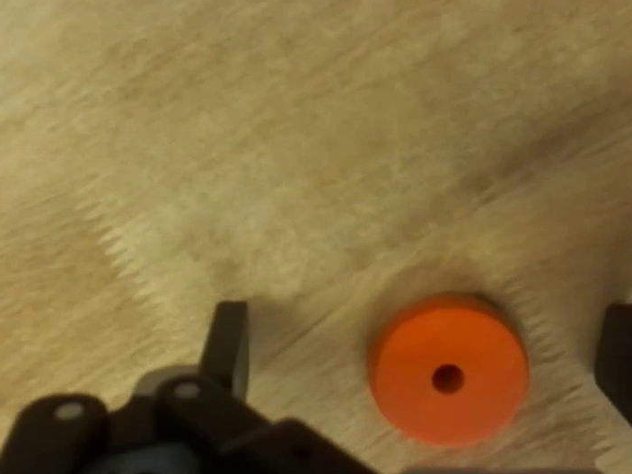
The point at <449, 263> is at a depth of 0.16 m.
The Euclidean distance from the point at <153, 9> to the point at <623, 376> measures 0.13 m.
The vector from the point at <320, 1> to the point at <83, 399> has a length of 0.10 m.
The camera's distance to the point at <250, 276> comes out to 0.16 m.
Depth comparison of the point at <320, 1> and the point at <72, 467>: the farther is the point at <320, 1>.
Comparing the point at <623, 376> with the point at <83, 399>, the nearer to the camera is the point at <83, 399>.
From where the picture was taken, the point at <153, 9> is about 0.15 m away.
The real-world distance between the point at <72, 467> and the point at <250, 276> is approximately 0.08 m.
